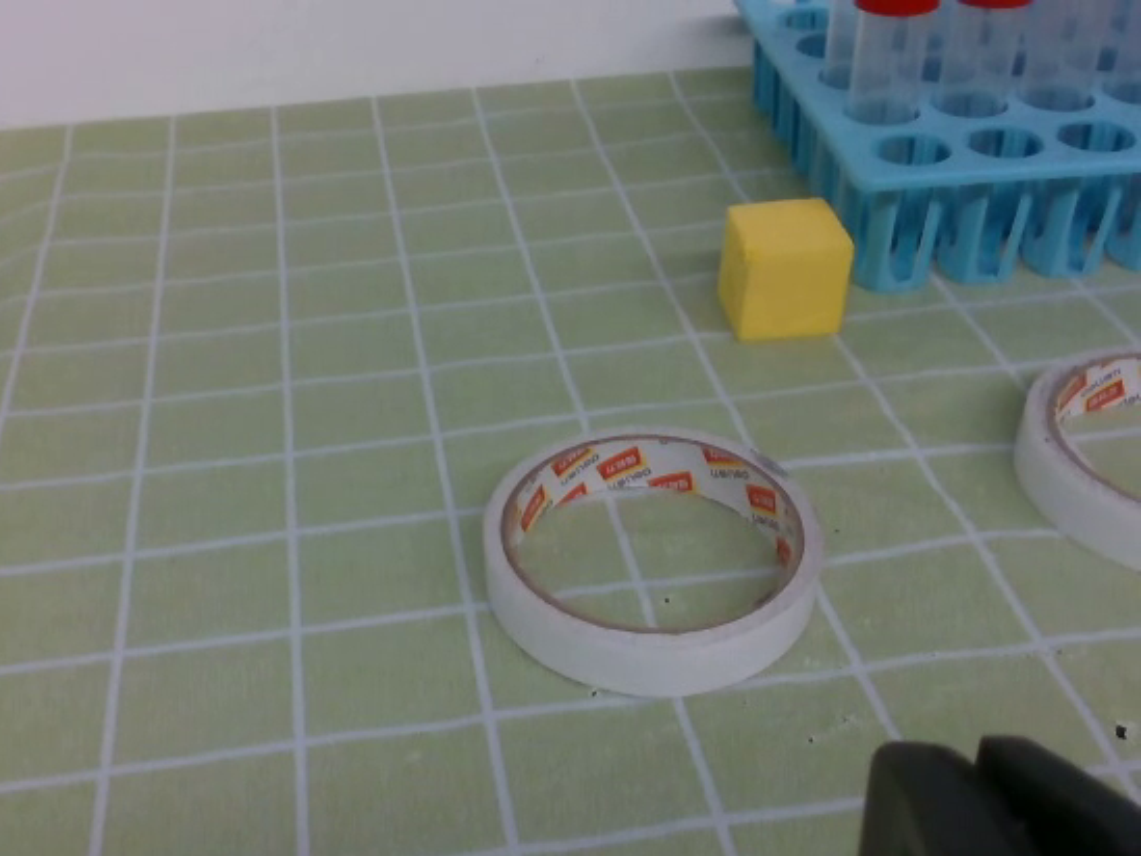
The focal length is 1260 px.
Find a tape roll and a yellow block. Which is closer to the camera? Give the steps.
Tape roll: at (622, 659), depth ≈ 34.6 cm
Yellow block: at (788, 254), depth ≈ 47.1 cm
Depths: 34.6 < 47.1
Closer to the camera: tape roll
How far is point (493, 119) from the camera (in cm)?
67.7
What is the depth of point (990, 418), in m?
0.453
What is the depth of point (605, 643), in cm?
34.5
